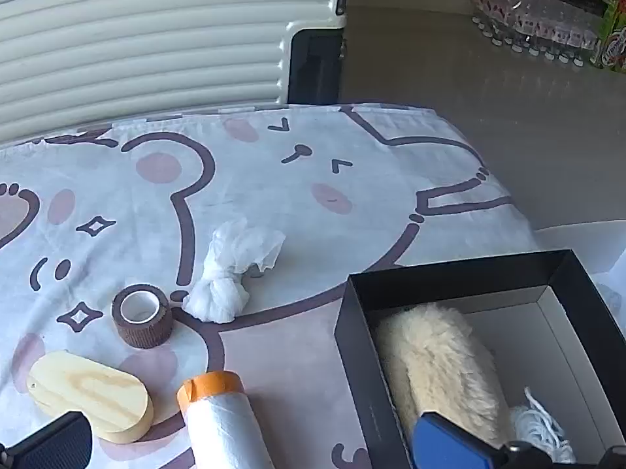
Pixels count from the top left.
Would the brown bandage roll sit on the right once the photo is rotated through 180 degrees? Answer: yes
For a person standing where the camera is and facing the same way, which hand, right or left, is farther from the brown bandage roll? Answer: right
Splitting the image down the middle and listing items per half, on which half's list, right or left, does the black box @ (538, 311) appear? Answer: right
